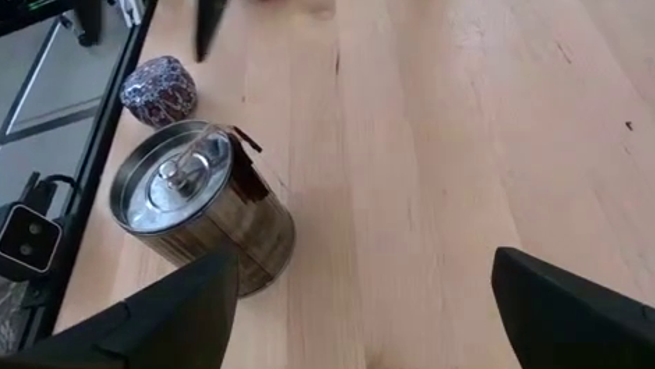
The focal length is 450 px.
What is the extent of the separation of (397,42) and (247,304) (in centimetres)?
23.9

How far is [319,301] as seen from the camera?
0.877 feet

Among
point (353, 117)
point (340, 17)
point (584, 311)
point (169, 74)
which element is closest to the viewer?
point (584, 311)

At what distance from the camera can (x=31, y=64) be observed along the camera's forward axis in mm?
2485

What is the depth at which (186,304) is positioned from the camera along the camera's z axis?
0.242 feet

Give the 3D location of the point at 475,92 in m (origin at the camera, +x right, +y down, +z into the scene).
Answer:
(0.104, -0.065, 0.317)

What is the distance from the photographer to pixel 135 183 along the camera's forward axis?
24.6 cm

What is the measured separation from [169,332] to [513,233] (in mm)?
224

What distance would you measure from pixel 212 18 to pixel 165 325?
23.6 cm

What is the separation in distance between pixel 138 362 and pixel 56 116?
7.863 feet

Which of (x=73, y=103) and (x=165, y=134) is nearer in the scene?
(x=165, y=134)

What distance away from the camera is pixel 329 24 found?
0.418m

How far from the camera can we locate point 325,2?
1.447ft

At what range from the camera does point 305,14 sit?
0.440 metres

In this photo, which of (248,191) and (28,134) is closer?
(248,191)

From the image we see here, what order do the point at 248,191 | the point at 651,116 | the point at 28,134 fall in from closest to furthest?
1. the point at 248,191
2. the point at 651,116
3. the point at 28,134

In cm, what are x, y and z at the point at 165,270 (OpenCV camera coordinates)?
(-11.6, 6.2, 32.1)

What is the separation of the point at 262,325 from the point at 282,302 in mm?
17

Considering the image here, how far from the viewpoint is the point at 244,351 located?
10.46 inches

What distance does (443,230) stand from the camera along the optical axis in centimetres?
26.7

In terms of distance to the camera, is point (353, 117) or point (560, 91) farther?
point (353, 117)

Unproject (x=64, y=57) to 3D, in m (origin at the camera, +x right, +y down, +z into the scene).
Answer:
(-1.403, -0.677, 2.402)
